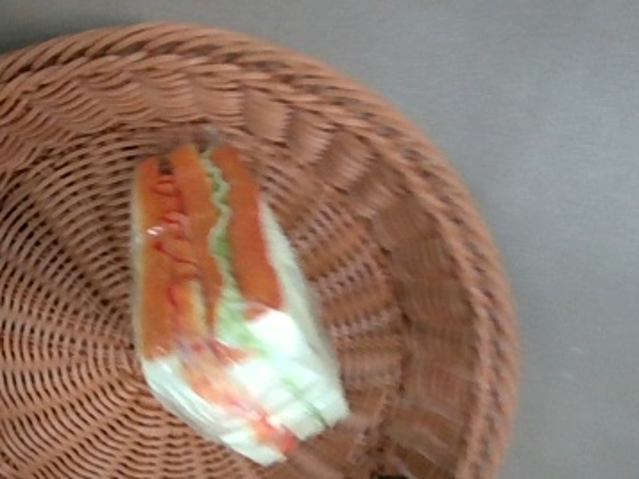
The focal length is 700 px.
1. How far away from the viewer does the spot at pixel (x=468, y=329) sit?
29.2 cm.
2. How far away from the viewer does the spot at pixel (x=108, y=304) sit?
31.2 cm.
3. How far away from the viewer does the spot at pixel (x=228, y=345) sit?
20.0 cm.
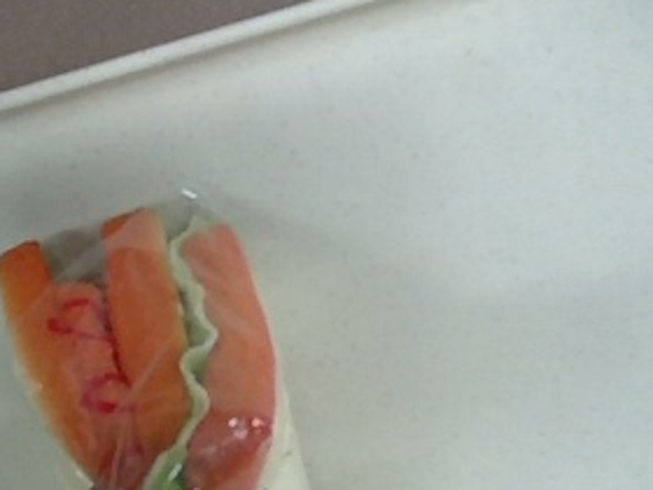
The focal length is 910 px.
4. How far away from the viewer does the spot at pixel (x=54, y=253) sit?
18.7 cm.
5. How far away from the viewer does the spot at pixel (x=313, y=1) sit?
18.1 cm.
6. How far away from the viewer does the spot at pixel (x=588, y=59) sit?
19.0 cm.
